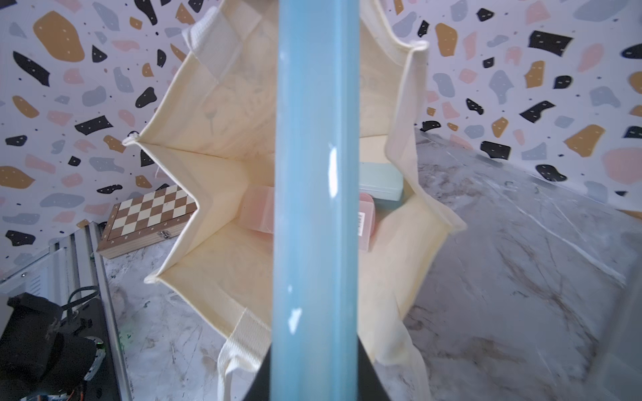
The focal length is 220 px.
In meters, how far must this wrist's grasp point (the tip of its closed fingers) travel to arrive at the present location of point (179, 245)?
0.168

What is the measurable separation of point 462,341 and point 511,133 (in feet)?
1.304

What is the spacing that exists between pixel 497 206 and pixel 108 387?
0.669m

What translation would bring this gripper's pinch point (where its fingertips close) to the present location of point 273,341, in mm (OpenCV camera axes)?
(-12, -15, -34)

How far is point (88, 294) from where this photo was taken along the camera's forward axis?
41.2 centimetres

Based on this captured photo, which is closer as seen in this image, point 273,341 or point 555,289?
point 273,341

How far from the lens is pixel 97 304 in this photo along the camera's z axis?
1.279ft

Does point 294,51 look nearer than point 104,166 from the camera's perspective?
Yes

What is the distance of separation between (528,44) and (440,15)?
16.0 centimetres

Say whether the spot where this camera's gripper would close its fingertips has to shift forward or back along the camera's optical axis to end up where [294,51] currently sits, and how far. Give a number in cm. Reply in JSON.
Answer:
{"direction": "back", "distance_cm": 3.3}

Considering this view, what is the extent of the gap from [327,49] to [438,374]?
356 mm

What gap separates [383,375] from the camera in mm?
284

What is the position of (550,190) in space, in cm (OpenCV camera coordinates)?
(43.3, -1.5, 41.5)

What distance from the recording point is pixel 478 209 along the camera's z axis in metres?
0.412

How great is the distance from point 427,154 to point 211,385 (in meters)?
0.559

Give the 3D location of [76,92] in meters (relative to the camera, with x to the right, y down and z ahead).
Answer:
(-0.445, -0.186, 0.416)

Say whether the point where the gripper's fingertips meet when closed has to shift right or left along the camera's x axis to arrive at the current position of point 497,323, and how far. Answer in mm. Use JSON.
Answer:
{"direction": "right", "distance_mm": 242}

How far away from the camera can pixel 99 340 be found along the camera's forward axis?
0.346m

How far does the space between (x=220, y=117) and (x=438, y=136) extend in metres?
0.533

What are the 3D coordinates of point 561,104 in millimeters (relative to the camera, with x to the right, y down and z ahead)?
(418, -150, 381)

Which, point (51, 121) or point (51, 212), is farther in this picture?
point (51, 212)

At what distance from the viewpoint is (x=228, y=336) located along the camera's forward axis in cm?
18.1

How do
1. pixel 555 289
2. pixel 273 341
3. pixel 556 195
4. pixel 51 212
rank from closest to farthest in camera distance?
pixel 273 341, pixel 555 289, pixel 556 195, pixel 51 212

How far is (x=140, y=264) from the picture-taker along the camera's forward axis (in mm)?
438

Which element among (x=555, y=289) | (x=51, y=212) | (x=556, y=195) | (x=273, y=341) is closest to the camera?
(x=273, y=341)

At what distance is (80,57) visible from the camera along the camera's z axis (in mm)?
399

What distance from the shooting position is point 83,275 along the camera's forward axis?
441mm
